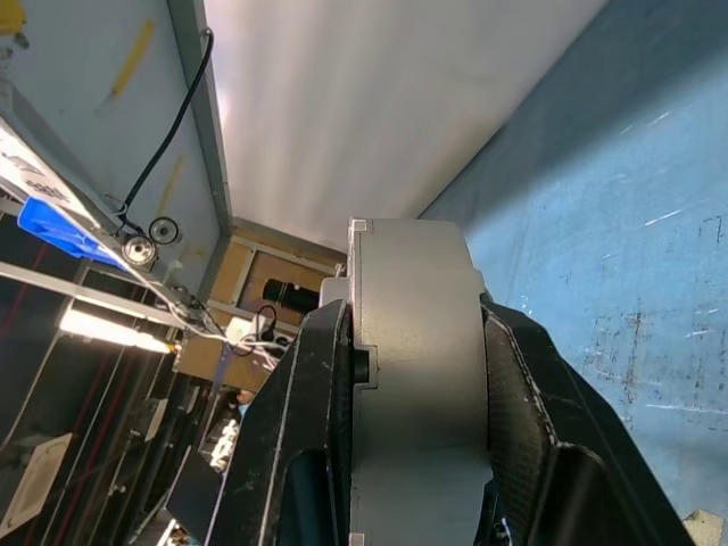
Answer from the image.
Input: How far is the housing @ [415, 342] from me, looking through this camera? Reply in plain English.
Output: Approximately 8.4 cm.
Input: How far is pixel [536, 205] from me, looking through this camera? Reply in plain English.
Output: Approximately 46.9 cm.
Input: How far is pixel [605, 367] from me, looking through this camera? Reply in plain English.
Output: Approximately 29.2 cm.
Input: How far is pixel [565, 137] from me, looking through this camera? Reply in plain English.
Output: Approximately 45.4 cm.
